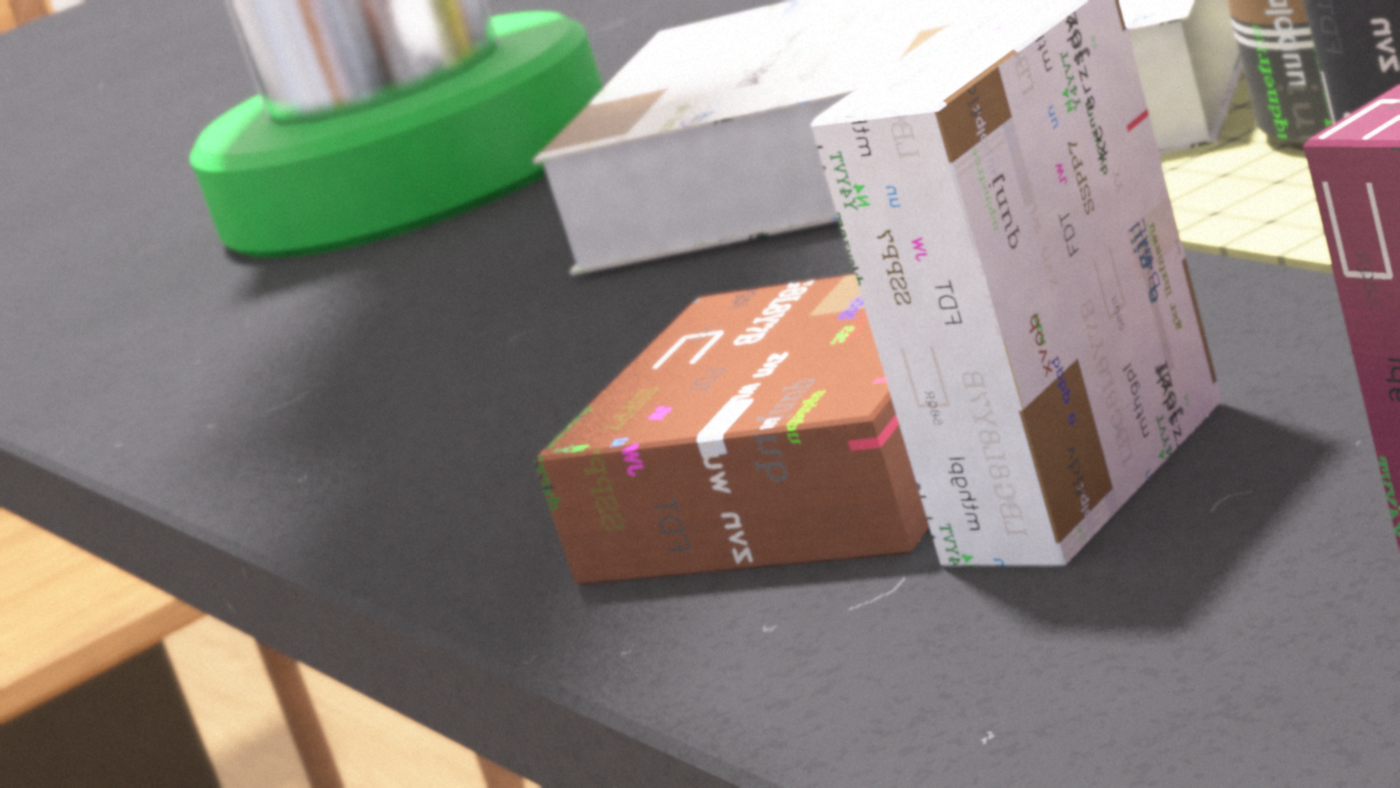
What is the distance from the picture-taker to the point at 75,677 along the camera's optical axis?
73.96 inches

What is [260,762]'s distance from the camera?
277.5 cm

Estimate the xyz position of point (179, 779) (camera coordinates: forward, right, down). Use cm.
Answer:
(239.4, -44.4, 32.9)

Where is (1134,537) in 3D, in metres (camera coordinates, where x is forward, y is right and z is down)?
(0.492, 0.076, 0.025)

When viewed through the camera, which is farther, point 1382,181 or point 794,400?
point 794,400

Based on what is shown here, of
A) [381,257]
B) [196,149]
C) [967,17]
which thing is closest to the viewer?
[967,17]

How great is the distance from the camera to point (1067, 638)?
18.23 inches

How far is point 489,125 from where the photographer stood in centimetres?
85.2

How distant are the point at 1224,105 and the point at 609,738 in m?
0.297

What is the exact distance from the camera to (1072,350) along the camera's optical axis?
493 millimetres

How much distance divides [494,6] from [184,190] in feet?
0.692

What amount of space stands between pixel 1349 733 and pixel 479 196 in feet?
1.601

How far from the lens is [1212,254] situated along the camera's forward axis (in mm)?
618

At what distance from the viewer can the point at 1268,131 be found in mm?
664

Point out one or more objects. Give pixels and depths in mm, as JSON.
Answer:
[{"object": "box", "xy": [739, 445], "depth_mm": 519}]

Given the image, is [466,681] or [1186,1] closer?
[466,681]

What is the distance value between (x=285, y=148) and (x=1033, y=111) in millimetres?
411

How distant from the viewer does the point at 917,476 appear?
1.634 feet
